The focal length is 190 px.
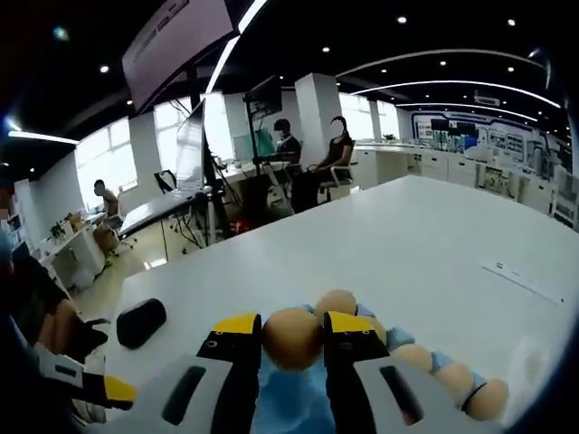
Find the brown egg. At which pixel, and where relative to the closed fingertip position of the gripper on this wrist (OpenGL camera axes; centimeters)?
(291,337), offset (-1.2, -0.8, 3.5)

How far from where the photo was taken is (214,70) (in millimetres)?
2351

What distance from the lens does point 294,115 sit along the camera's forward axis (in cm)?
451.9

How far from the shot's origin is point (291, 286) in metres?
0.269

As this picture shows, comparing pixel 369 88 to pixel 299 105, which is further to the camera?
pixel 369 88

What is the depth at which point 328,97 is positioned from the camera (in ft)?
11.894

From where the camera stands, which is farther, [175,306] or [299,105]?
[299,105]

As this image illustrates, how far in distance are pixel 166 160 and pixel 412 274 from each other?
15.333 feet

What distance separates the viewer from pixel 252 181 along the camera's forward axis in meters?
2.184

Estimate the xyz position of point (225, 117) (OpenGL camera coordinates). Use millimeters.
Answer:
(-1574, 2516, -3826)

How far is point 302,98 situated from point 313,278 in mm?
4622

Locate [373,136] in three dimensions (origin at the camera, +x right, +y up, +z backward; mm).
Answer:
(2727, 2948, -5563)

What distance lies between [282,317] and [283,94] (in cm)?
542.3

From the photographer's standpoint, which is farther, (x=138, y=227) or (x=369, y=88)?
(x=369, y=88)

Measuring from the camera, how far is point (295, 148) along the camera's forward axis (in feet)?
8.047

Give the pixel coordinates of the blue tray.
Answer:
(289, 402)

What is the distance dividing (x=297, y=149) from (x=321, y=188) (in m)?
0.709

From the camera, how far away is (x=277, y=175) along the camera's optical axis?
217.7 cm

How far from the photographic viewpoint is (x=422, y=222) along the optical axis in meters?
0.375
